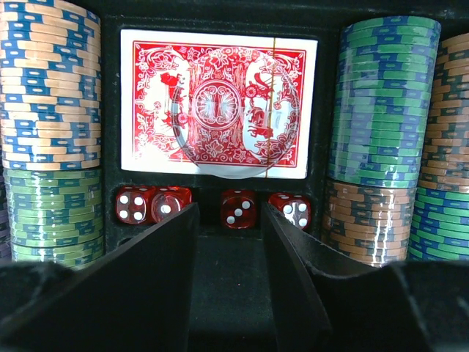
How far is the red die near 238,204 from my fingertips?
0.7 cm
